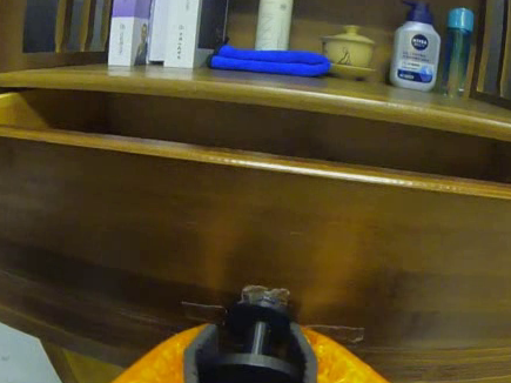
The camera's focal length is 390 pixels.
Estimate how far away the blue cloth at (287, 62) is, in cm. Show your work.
Physical size: about 13.2 cm
Edge pixels: (213, 56), (329, 66)
Apparent size = sqrt((329 - 213)^2 + (66 - 56)^2) = 116 px
Depth = focal length * physical size / apparent size = 390 * 13.2 / 116 = 44.4 cm
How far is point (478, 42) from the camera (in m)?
0.500
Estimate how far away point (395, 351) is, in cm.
14.8
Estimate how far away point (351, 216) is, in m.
0.129
